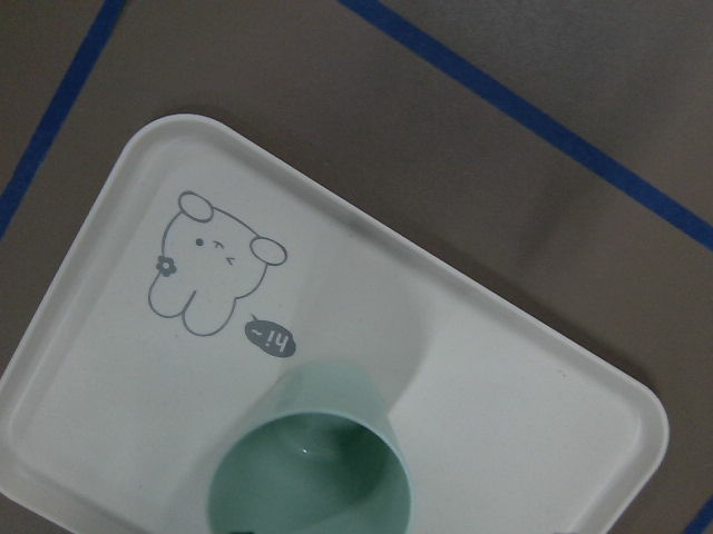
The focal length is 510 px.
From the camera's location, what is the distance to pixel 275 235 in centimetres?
25.4

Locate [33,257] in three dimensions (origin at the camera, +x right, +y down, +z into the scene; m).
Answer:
(-0.163, -0.004, 0.258)

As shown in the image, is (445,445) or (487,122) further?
(445,445)

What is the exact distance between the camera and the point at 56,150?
0.820ft

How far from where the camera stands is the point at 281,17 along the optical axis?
0.239m

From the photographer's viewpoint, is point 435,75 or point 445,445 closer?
point 435,75

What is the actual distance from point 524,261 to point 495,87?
86 mm

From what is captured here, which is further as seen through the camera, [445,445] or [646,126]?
[445,445]

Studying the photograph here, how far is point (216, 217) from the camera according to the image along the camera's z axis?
0.253 meters

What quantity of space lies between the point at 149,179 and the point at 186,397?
0.371 ft

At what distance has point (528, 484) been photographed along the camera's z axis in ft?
0.906

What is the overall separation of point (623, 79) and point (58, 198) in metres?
0.280

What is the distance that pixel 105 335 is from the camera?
0.263 m

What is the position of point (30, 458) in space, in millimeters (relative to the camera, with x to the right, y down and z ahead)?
(-174, 103, 272)

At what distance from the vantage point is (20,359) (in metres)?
0.261

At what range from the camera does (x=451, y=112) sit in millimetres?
247

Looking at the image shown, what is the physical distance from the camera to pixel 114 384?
267 millimetres

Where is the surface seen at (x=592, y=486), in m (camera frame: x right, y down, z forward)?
(0.127, 0.120, 0.276)

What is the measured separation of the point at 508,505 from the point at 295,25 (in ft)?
0.885

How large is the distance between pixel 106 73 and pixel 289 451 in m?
0.205

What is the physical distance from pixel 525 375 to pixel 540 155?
0.367 ft
